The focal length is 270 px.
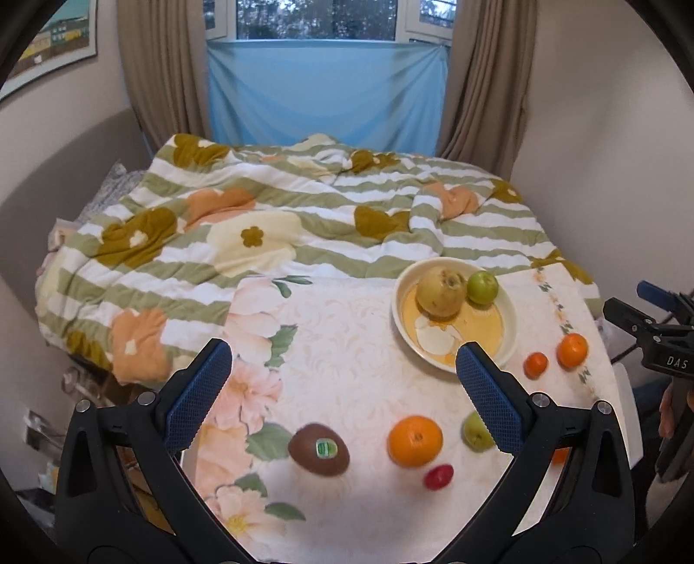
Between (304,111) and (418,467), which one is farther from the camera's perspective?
(304,111)

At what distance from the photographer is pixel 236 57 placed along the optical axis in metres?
1.017

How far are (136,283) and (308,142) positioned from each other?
97.5cm

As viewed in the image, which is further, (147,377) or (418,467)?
(147,377)

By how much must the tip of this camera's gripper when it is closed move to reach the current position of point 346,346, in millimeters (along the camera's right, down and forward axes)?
(1, 71, 207)

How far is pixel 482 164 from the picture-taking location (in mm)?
1361

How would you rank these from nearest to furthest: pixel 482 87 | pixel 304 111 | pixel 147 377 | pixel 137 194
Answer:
pixel 147 377 < pixel 137 194 < pixel 482 87 < pixel 304 111

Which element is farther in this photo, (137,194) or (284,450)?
(137,194)

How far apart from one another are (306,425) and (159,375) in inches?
19.00

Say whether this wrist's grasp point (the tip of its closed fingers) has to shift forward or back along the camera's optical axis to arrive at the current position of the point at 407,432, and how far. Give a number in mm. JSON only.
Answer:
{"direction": "forward", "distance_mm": 92}

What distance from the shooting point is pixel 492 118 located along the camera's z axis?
1.139 metres

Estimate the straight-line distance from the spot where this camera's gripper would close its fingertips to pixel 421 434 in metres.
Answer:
0.174

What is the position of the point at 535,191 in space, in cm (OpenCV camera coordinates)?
(94.7, -36.8, 105.6)

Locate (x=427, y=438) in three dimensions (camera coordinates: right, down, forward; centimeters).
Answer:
(8.1, 17.1, 21.3)

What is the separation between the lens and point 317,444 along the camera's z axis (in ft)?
0.698

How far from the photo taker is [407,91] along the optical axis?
1.213m

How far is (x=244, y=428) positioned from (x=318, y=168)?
0.945m

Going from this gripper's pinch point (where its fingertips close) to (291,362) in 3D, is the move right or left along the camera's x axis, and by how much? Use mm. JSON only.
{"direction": "left", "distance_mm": 68}

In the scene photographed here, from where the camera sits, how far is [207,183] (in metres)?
0.823

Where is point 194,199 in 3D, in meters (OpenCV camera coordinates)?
(-0.502, -0.218, 0.769)

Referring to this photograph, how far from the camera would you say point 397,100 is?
4.109 ft

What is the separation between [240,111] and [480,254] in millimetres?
1398

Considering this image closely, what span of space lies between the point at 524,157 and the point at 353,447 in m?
1.488

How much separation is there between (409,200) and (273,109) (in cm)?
95.8

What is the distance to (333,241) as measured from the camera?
761mm

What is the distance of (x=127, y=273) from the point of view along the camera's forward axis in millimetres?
613

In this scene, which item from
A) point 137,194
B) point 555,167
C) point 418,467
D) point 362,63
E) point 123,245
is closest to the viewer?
point 418,467
